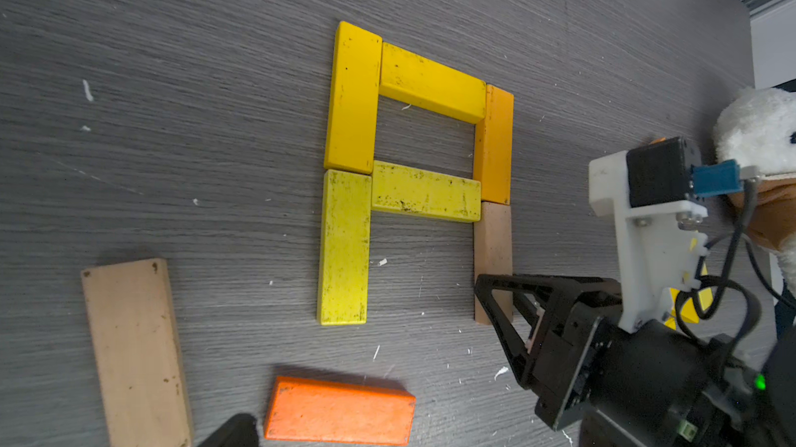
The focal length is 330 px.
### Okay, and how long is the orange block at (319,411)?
88 mm

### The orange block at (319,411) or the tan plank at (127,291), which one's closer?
the tan plank

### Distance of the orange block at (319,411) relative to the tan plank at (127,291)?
112 mm

